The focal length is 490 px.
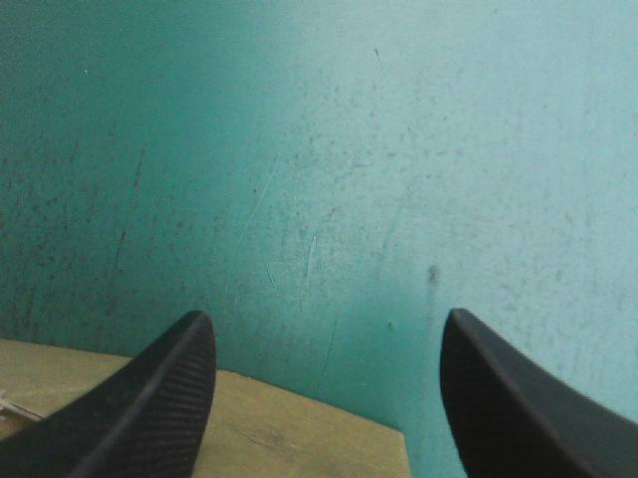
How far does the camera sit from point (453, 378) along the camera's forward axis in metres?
0.111

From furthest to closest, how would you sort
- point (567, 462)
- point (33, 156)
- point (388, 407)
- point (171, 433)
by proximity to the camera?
1. point (33, 156)
2. point (388, 407)
3. point (171, 433)
4. point (567, 462)

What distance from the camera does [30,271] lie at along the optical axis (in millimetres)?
318

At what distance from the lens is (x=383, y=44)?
1.024ft

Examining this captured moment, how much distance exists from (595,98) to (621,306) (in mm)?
119

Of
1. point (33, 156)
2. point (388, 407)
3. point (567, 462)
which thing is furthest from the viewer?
point (33, 156)

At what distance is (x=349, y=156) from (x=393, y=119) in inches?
1.38

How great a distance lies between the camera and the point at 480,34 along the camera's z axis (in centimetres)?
30.4

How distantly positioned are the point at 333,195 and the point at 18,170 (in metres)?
0.212

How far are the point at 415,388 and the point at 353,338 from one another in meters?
0.043

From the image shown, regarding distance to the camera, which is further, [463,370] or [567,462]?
[463,370]

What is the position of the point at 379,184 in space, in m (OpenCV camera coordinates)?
(0.037, -0.019, 0.297)

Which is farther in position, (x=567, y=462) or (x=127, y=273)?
(x=127, y=273)

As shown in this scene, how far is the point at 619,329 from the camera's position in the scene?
0.267 meters

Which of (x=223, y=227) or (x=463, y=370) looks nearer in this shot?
(x=463, y=370)

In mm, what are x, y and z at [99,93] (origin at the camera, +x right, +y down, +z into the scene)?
(-147, -83, 334)

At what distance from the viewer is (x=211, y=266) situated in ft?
0.994

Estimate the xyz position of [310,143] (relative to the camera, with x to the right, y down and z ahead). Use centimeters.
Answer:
(-0.5, -4.5, 30.8)

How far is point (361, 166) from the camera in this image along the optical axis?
0.987ft

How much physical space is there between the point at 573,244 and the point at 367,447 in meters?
0.157

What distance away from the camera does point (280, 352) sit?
289 millimetres

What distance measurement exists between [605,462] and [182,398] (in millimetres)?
73

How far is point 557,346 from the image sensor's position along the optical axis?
0.269 m
